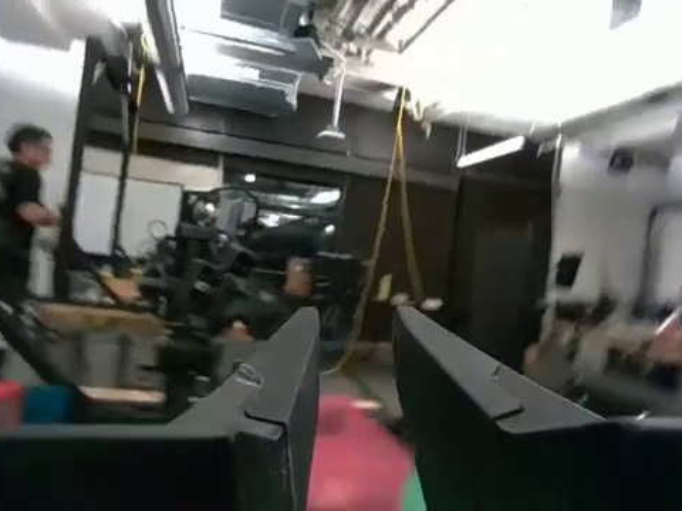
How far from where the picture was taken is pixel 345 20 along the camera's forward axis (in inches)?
145.97

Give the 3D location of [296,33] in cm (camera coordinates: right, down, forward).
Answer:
(-36.4, -179.9, 370.8)

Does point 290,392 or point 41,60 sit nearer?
point 290,392

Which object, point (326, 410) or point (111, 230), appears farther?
point (111, 230)

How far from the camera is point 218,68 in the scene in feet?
13.556

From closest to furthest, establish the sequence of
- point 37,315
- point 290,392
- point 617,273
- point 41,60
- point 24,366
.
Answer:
point 290,392 < point 24,366 < point 37,315 < point 41,60 < point 617,273

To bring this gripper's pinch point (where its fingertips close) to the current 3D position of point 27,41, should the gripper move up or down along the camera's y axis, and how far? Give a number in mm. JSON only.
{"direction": "up", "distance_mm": 1623}

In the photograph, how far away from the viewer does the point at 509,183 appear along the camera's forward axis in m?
5.086

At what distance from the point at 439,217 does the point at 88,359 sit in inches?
159.09

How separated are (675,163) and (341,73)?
3.108 m

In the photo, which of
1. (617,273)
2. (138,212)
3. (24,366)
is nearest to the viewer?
(24,366)

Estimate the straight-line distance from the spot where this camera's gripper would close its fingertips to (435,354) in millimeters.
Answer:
29

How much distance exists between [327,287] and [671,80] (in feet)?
11.162

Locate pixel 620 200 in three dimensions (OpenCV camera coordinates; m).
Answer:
(2.684, -0.528, 4.540)

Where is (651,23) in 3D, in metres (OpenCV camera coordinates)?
(2.218, -1.661, 3.369)

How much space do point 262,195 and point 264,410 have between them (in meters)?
4.844

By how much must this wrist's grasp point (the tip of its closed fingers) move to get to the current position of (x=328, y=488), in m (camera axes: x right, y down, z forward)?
(-0.020, 0.255, 0.430)

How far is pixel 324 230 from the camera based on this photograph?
4.903m

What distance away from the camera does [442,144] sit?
16.908 feet

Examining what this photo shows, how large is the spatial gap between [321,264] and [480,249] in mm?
1788

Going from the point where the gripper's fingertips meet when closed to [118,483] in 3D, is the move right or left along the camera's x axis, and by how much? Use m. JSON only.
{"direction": "left", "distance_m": 0.023}

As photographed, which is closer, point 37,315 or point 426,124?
point 37,315

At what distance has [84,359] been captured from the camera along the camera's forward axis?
1.736 m

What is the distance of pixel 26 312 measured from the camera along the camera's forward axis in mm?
1679

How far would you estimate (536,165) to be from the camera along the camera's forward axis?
5092 mm

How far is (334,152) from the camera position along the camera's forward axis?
16.126 ft

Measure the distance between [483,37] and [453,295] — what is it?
2644mm
